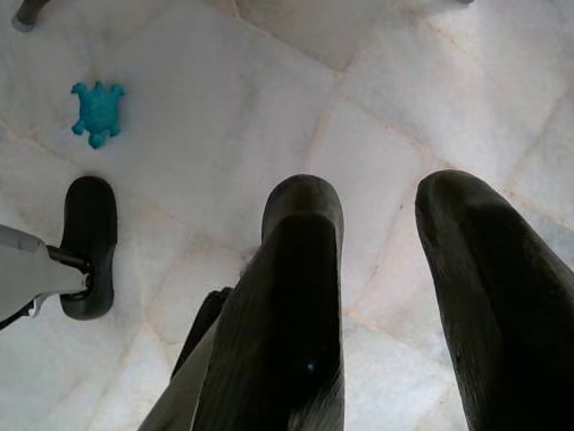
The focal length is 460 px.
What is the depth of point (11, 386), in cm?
65.5
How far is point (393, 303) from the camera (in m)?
0.643
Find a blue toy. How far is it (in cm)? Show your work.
Pixel: (98, 112)
Edges: (97, 81), (99, 148)
Apparent span = √((99 − 97)² + (148 − 81)²) = 67 px
Real span ≈ 9.2 cm
Depth = focal length × real span ÷ apparent span = 460 × 9.2 ÷ 67 = 63.2 cm
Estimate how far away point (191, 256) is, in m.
0.645
